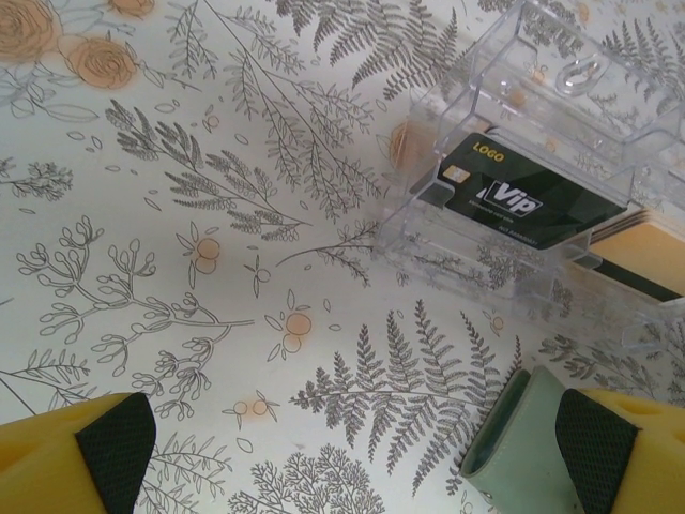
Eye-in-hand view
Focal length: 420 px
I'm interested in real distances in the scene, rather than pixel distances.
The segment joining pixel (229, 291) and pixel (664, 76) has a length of 42.2 cm.
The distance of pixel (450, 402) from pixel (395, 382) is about 3.6 cm.
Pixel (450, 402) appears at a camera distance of 23.4 cm.
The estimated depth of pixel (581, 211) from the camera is 20.6 cm.
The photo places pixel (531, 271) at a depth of 27.2 cm.
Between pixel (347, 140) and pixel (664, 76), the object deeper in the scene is pixel (664, 76).
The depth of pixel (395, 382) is 22.4 cm.
